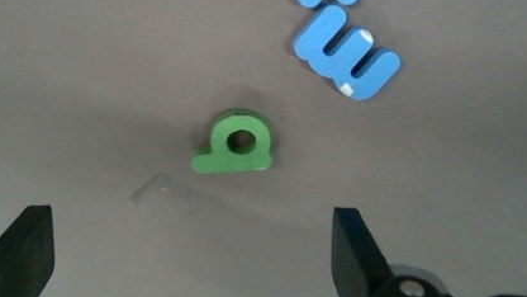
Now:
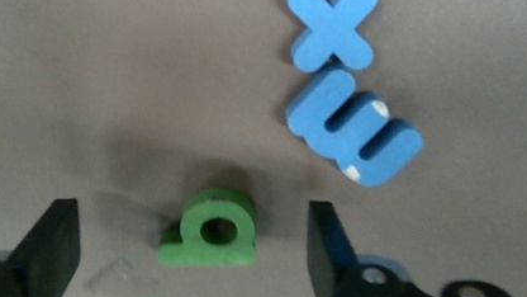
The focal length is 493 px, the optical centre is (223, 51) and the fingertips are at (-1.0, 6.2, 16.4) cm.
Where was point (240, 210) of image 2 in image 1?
[258, 122]
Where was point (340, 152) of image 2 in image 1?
[336, 72]
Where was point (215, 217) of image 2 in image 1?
[238, 130]
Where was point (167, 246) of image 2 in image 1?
[200, 157]
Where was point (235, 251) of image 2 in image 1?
[255, 158]
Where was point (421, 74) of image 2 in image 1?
[397, 8]
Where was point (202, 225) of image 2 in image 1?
[227, 137]
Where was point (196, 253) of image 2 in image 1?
[224, 161]
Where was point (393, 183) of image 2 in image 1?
[379, 96]
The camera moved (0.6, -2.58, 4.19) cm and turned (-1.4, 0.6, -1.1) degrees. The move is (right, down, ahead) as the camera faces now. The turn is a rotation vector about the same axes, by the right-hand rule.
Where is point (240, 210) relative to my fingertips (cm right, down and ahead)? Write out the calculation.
Same point in image 1: (258, 122)
Lens distortion: small
Without the rotation = (258, 122) rotated by (1.4, -0.6, 1.1) degrees = (251, 110)
Parallax in y = 110 − 210 = -100 px
Pixels from centre = 110 − 51 = 59 px
Depth = (focal length × move down − pixels from centre × move ahead) / parallax = (493 × (-2.58) − 59 × 4.19) / (-100) = (-1271.94 − 247.21) / (-100) = -1519.15 / (-100) = 15.2 cm
Right of the camera = (x − centre x) × depth / focal length = (240 − 223) × 15.2 / 493 = 0.5 cm
Down from the camera = (y − centre y) × depth / focal length = (210 − 51) × 15.2 / 493 = 4.9 cm
Offset = (right, down, depth) − fingertips = (0.5, 4.9, 15.2) − (-1.0, 6.2, 16.4) = (1.5, -1.3, -1.2) cm
Between the fingers? maybe
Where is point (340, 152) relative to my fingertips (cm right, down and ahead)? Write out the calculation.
Same point in image 1: (336, 72)
Lens distortion: small
Without the rotation = (336, 72) rotated by (1.4, -0.6, 1.1) degrees = (330, 62)
Parallax in y = 62 − 152 = -90 px
Pixels from centre = 62 − 51 = 11 px
Depth = (focal length × move down − pixels from centre × move ahead) / parallax = (493 × (-2.58) − 11 × 4.19) / (-90) = (-1271.94 − 46.09) / (-90) = -1318.03 / (-90) = 14.6 cm
Right of the camera = (x − centre x) × depth / focal length = (340 − 223) × 14.6 / 493 = 3.5 cm
Down from the camera = (y − centre y) × depth / focal length = (152 − 51) × 14.6 / 493 = 3.0 cm
Offset = (right, down, depth) − fingertips = (3.5, 3.0, 14.6) − (-1.0, 6.2, 16.4) = (4.5, -3.2, -1.8) cm
Between the fingers? no
